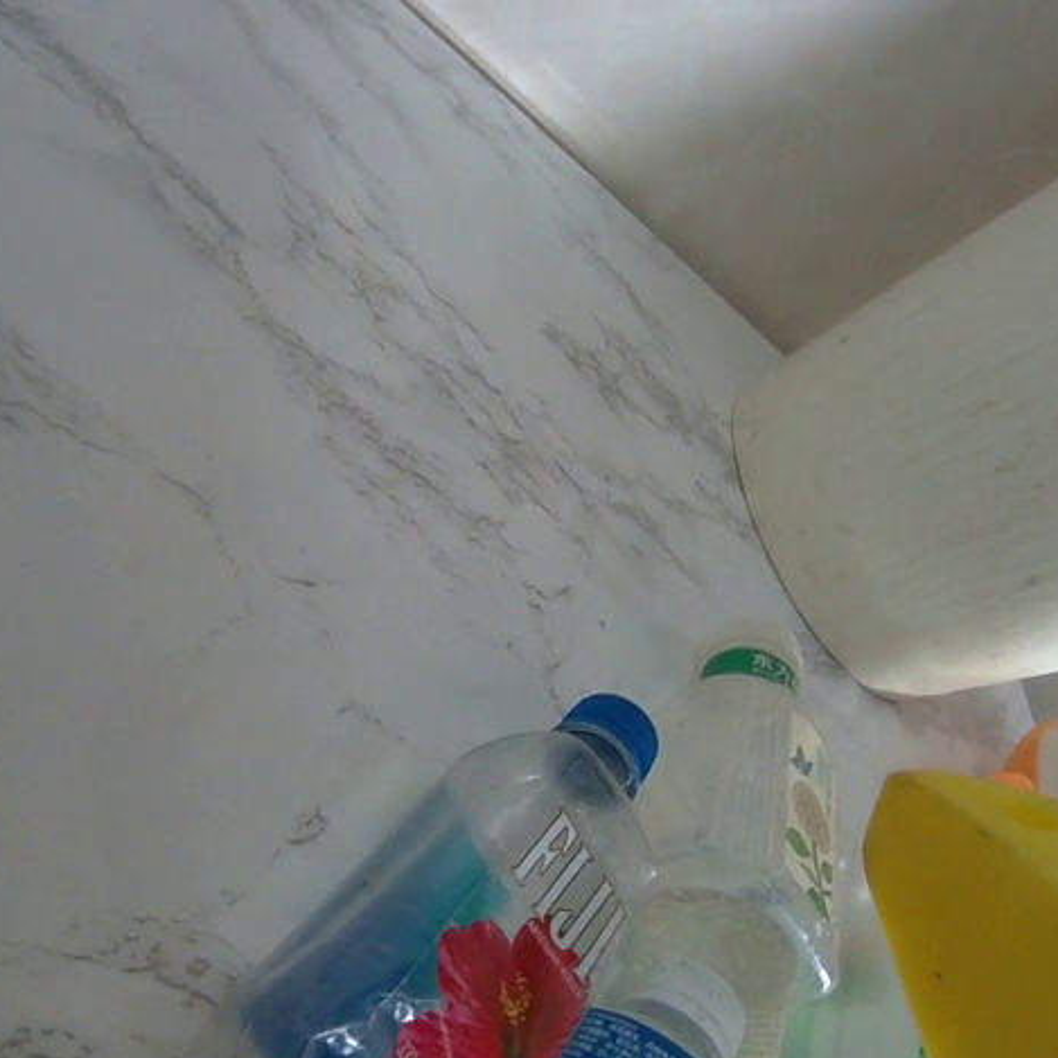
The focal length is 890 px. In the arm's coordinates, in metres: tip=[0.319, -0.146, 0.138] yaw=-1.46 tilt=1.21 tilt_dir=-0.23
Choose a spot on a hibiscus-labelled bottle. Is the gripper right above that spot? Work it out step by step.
Hibiscus-labelled bottle: at (454, 957)
Where the gripper would land: (10, 935)
Gap right in the picture ≈ 0.072 m
Gap up in the picture ≈ -0.002 m
Picture right, in the arm's axes = (cos(yaw), sin(yaw)) = (cos(-1.46), sin(-1.46)) = (0.111, -0.994)
Picture up, in the arm's axes = (-sin(yaw), cos(yaw)) = (0.994, 0.111)
Move = gap right * picture right + gap up * picture up = 0.072 * (0.111, -0.994) + (-0.002) * (0.994, 0.111) = (0.006, -0.072) m
Target = tip + move = (0.319, -0.146) + (0.006, -0.072) = (0.325, -0.218) m
Length of the move = sqrt(0.006^2 + (-0.072)^2) = 0.072 m
Lined up (within 0.02 m)? 0.072 >= 0.02, so no
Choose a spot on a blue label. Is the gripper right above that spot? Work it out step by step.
Blue label: at (614, 1050)
Where the gripper would land: (10, 935)
Gap right in the picture ≈ 0.127 m
Gap up in the picture ≈ -0.017 m
Picture right, in the arm's axes = (cos(yaw), sin(yaw)) = (cos(-1.46), sin(-1.46)) = (0.111, -0.994)
Picture up, in the arm's axes = (-sin(yaw), cos(yaw)) = (0.994, 0.111)
Move = gap right * picture right + gap up * picture up = 0.127 * (0.111, -0.994) + (-0.017) * (0.994, 0.111) = (-0.003, -0.128) m
Target = tip + move = (0.319, -0.146) + (-0.003, -0.128) = (0.316, -0.274) m
Length of the move = sqrt((-0.003)^2 + (-0.128)^2) = 0.128 m
Lined up (within 0.02 m)? 0.128 >= 0.02, so no
